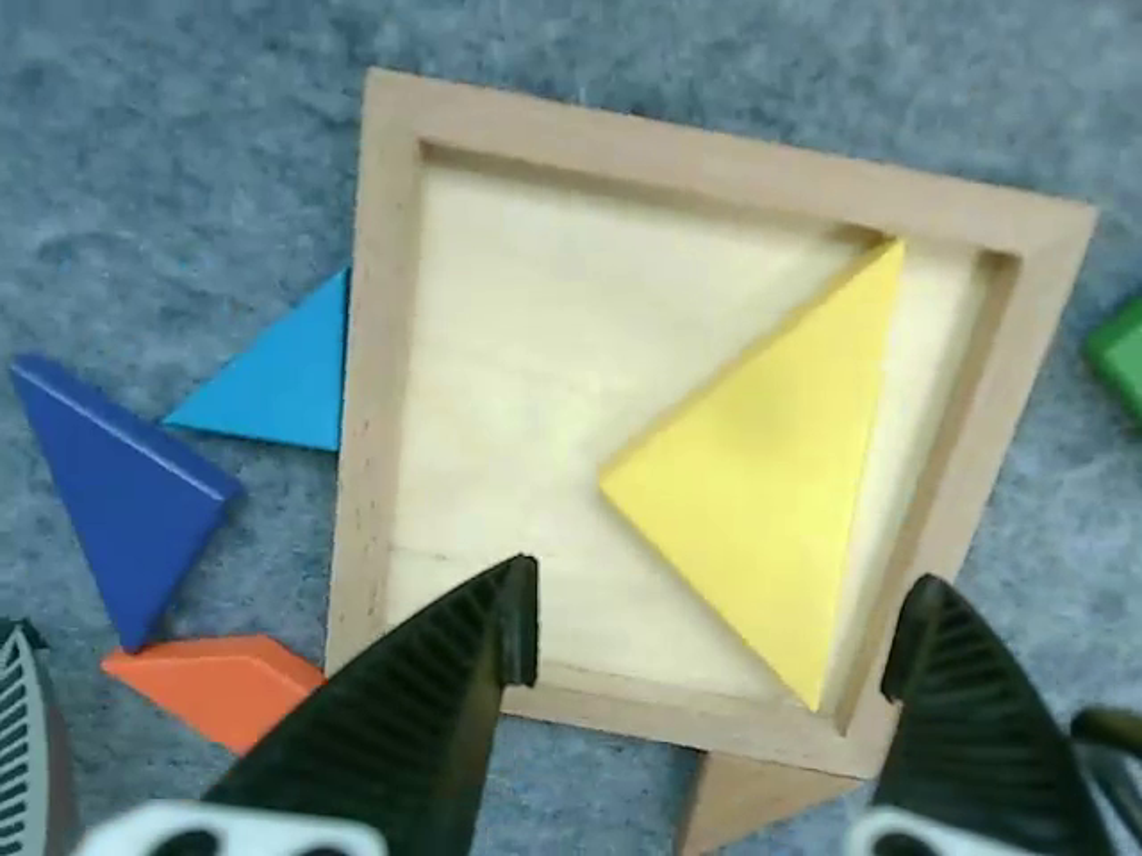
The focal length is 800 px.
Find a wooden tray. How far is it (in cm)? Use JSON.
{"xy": [382, 357], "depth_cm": 14.7}
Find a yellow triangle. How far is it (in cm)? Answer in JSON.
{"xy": [786, 484], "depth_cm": 15.1}
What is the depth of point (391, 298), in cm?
14.3
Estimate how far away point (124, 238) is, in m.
0.15
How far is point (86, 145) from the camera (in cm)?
14.5
